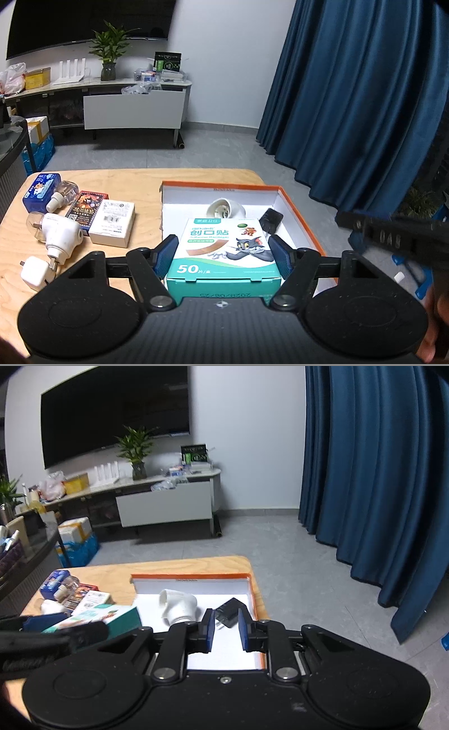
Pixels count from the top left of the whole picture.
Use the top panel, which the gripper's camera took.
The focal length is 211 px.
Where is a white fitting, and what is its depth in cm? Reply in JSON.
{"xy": [226, 210], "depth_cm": 31.4}
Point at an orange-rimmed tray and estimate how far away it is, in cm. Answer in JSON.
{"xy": [300, 215], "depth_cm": 35.3}
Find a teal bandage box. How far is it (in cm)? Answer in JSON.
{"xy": [224, 246], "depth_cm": 12.4}
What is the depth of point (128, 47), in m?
1.152
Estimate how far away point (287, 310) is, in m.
0.056
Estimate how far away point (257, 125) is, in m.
1.904
